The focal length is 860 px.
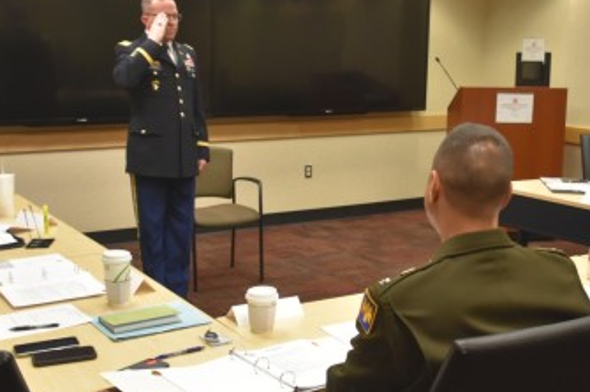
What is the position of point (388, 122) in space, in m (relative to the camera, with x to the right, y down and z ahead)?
(0.80, -0.63, 7.37)

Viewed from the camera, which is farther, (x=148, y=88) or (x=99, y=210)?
(x=99, y=210)

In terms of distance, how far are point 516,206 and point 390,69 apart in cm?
271

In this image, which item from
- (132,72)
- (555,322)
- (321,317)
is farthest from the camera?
(132,72)

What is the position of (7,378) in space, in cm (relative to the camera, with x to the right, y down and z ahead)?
(-46, 30, 141)

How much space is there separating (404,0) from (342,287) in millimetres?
3010

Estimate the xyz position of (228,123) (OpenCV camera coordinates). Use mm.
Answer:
(-503, -543, 6597)

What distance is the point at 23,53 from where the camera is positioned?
224 inches

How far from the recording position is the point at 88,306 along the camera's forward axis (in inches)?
95.3

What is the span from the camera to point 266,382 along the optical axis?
73.0 inches

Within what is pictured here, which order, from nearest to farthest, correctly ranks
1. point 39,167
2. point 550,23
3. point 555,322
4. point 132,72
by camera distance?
1. point 555,322
2. point 132,72
3. point 39,167
4. point 550,23

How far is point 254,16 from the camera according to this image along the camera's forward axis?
645 cm

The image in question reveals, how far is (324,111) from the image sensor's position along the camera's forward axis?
6891 millimetres

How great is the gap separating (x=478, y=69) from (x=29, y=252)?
559 centimetres

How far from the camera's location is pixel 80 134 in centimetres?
604

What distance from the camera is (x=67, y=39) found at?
19.0ft

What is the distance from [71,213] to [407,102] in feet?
9.69

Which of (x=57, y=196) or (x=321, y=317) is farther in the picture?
(x=57, y=196)

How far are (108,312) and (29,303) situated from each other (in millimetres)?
234

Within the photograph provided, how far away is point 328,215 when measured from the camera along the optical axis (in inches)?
279

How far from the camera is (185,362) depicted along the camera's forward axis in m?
1.99

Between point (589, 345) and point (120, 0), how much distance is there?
16.4ft

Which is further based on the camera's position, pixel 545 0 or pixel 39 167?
pixel 545 0
